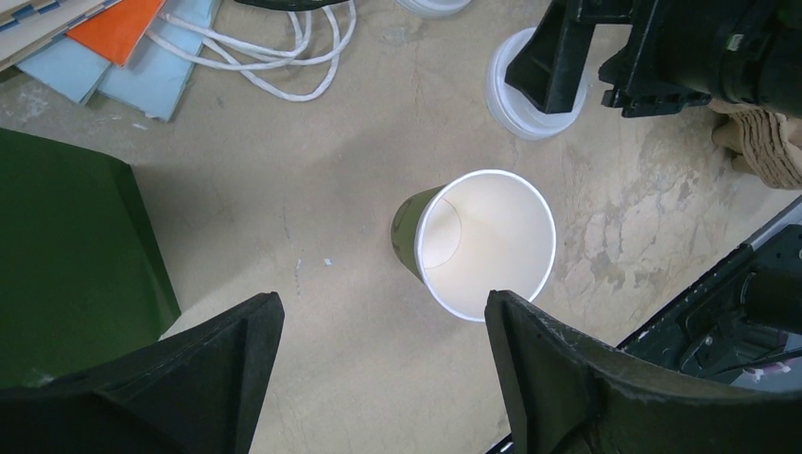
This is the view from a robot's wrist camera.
[request] You're trying to reach the cup seen at <472, 231>. Move left or right?
(A) right
(B) left
[reply] A
[request] Find the distance between the cup seen at <472, 231> and the camera.
(A) 155mm
(B) 228mm
(C) 336mm
[reply] C
